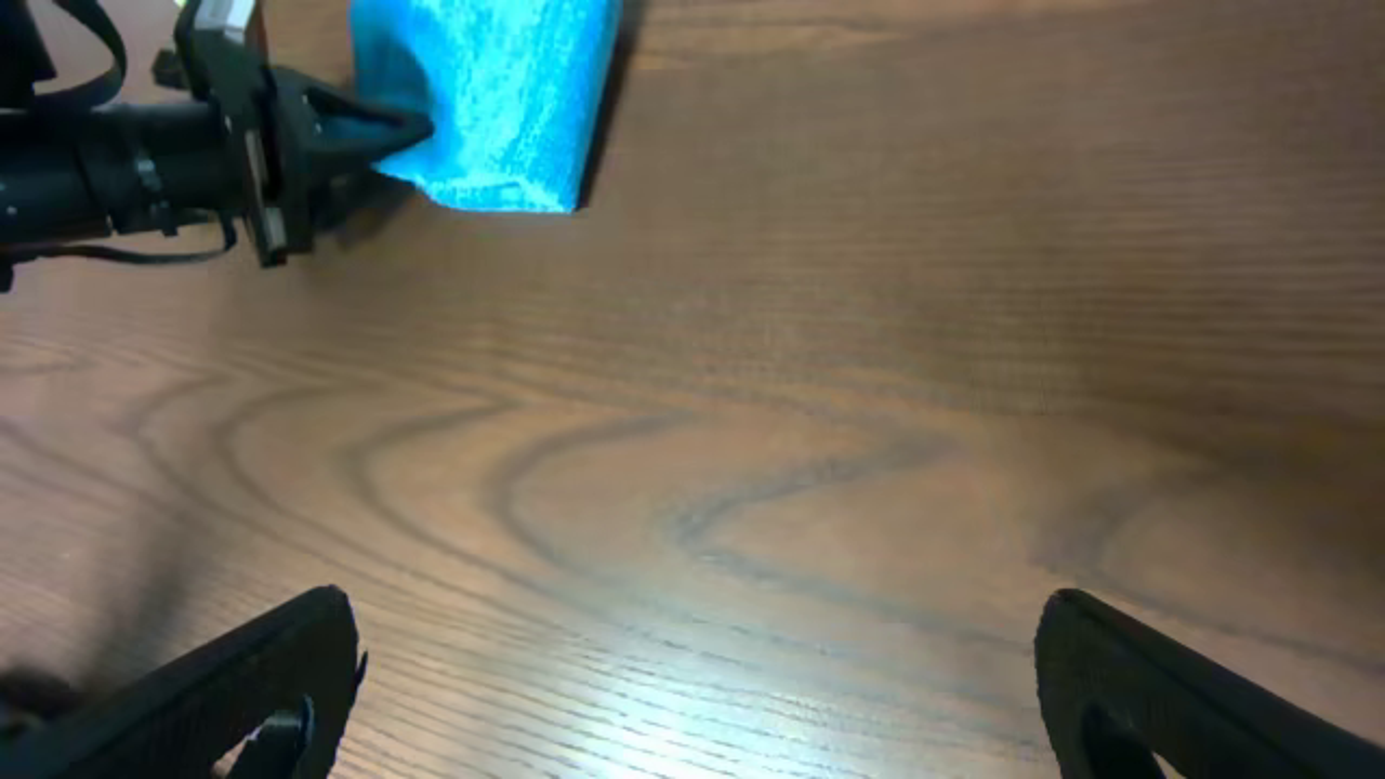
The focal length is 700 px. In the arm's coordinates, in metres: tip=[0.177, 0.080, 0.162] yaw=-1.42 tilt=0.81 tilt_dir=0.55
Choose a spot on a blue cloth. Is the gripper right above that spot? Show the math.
Blue cloth: pixel (492, 63)
Going straight down, the gripper lands at: (876, 621)
Offset right in the image ≈ -0.163 m
Offset up in the image ≈ 0.265 m
Image right, in the arm's axes = (cos(yaw), sin(yaw)) = (cos(-1.42), sin(-1.42)) = (0.150, -0.989)
Image up, in the arm's axes = (-sin(yaw), cos(yaw)) = (0.989, 0.150)
Move = offset right × image right + offset up × image up = -0.163 × (0.150, -0.989) + 0.265 × (0.989, 0.150) = (0.238, 0.201) m
Target = tip + move = (0.177, 0.080) + (0.238, 0.201) = (0.415, 0.281) m
Length of the move = √(0.238² + 0.201²) = 0.312 m
Lined up (within 0.02 m)? 0.312 ≥ 0.02, so no
